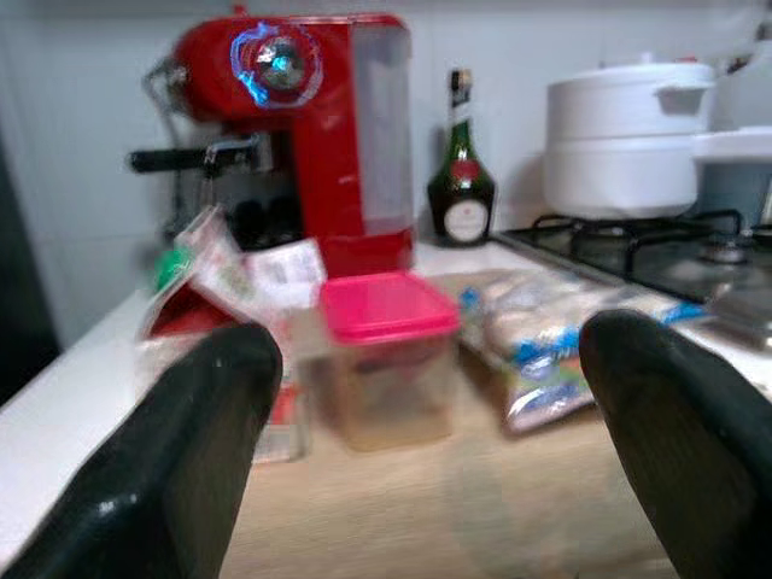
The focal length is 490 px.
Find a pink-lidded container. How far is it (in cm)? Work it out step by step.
Pixel: (392, 326)
Endpoints: (335, 367), (454, 350)
Span in pixels = √((454 - 335)² + (367 - 350)²) = 120 px
Real span ≈ 5.6 cm
Depth = focal length · real span / span in pixels = 490 · 5.6 / 120 = 22.9 cm
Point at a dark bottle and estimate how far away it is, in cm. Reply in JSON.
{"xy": [462, 189], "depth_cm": 65.9}
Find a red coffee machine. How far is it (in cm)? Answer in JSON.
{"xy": [317, 83], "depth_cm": 48.6}
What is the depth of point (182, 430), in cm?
6.2
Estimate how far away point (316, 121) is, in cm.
49.7
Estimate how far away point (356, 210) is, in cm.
52.8
